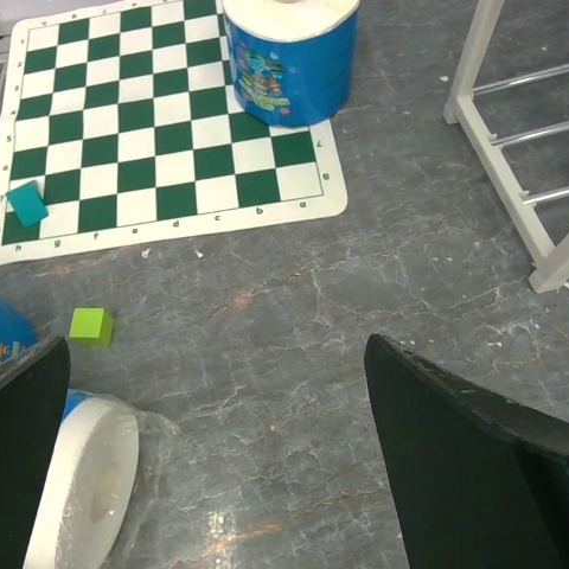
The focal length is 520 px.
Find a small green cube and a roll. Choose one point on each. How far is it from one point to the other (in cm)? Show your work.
Small green cube: at (91, 328), depth ≈ 39.9 cm
Roll: at (291, 36), depth ≈ 39.1 cm
Difference in the image plane ≈ 27.2 cm
Depth difference = 39.9 - 39.1 = 0.8 cm
Total distance = sqrt(difference in the image plane^2 + depth difference^2) = sqrt(27.2^2 + 0.8^2) = 27.2 cm
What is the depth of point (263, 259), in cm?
42.9
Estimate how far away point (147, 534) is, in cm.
35.2
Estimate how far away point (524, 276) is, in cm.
39.0
